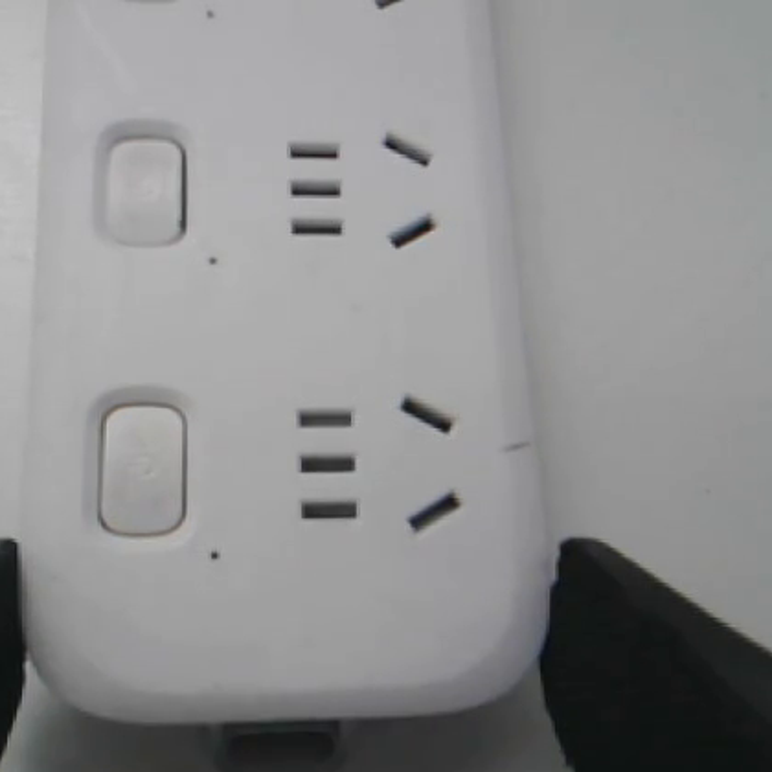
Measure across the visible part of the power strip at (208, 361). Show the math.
Real size ≈ 7.0 cm
Endpoints: (34, 361), (522, 361)
Apparent size = 522 - 34 = 488 px
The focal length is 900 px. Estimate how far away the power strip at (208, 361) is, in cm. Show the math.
Depth = focal length · real size / apparent size = 900 · 7.0 / 488 = 12.9 cm
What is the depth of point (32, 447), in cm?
12.4
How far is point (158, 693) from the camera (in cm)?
11.4
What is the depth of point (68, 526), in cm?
12.0
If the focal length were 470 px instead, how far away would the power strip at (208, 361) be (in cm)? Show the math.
Depth = focal length · real size / apparent size = 470 · 7.0 / 488 = 6.7 cm
